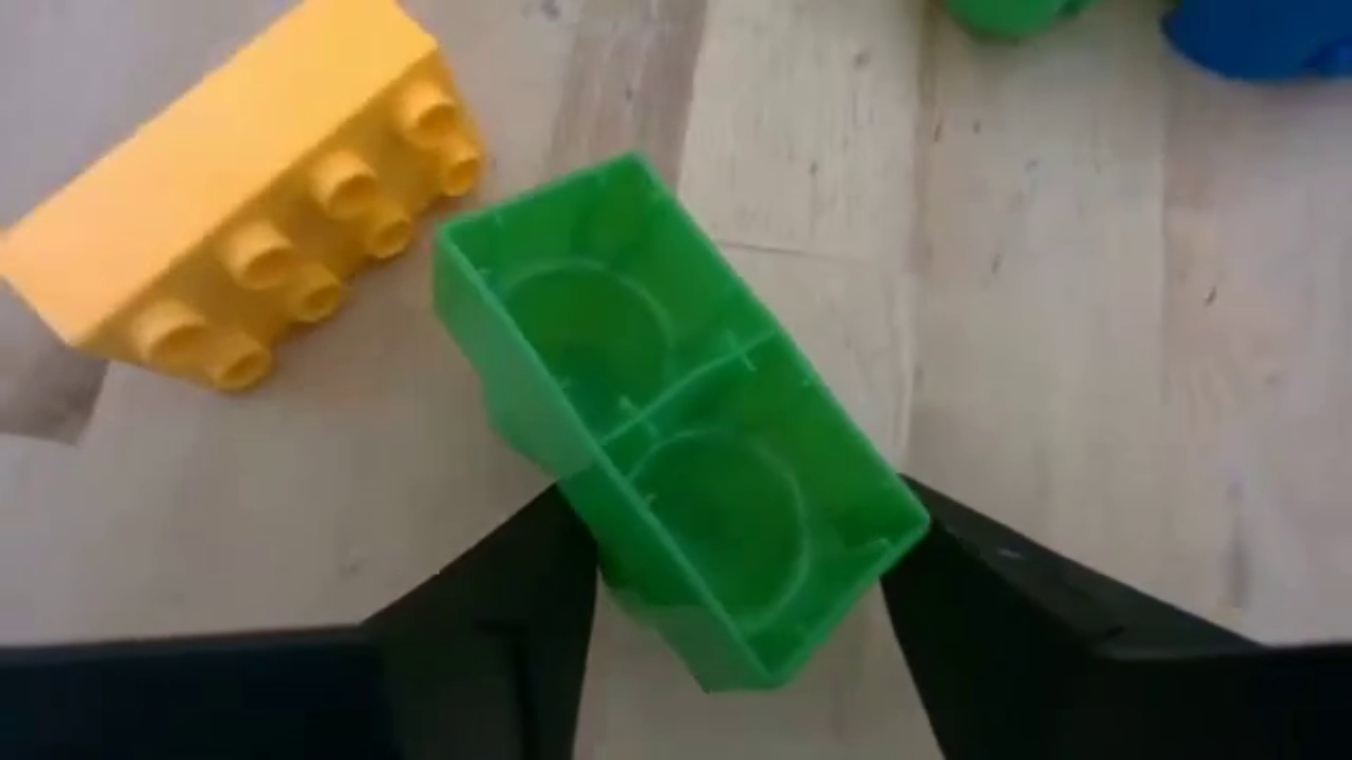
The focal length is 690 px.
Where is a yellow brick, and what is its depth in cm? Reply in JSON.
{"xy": [243, 212], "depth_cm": 9.4}
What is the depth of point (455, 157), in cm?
11.4
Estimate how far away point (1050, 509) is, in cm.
12.1
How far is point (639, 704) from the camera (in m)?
0.11
